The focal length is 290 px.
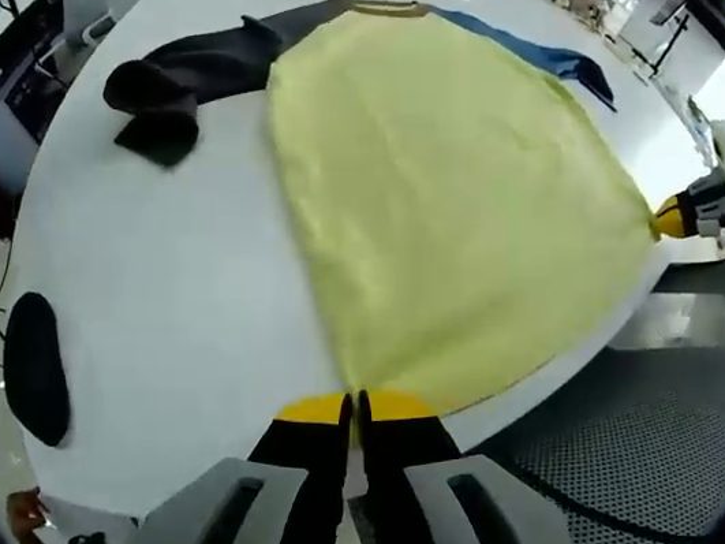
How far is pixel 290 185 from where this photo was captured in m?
0.157

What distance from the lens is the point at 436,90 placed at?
0.655 feet

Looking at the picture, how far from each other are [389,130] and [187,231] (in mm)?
143

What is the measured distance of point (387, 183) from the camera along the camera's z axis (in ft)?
0.536

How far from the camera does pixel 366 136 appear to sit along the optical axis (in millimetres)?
174

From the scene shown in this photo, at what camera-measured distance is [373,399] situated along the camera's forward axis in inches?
4.00

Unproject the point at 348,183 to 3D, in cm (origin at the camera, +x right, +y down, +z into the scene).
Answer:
(-0.8, -5.0, 16.1)

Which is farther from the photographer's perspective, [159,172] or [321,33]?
[321,33]

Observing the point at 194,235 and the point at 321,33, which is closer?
the point at 194,235

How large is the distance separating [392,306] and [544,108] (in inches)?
10.69

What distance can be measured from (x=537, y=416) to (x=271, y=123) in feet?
0.821

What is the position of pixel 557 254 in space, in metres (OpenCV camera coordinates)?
(0.134, -0.010, 0.166)

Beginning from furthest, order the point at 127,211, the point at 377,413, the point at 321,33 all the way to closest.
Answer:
1. the point at 321,33
2. the point at 127,211
3. the point at 377,413

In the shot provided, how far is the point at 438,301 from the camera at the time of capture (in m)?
0.143

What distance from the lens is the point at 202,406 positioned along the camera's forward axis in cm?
11.5

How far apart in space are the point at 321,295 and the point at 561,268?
0.158 meters

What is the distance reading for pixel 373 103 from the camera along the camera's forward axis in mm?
185

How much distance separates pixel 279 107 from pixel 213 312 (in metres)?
0.142

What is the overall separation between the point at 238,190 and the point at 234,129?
55 mm

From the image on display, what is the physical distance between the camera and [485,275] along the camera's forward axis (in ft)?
0.501

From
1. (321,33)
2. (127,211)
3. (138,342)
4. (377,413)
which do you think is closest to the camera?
(377,413)

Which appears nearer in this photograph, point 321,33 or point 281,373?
point 281,373

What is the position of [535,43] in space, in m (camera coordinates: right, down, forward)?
(0.309, -0.395, 0.316)
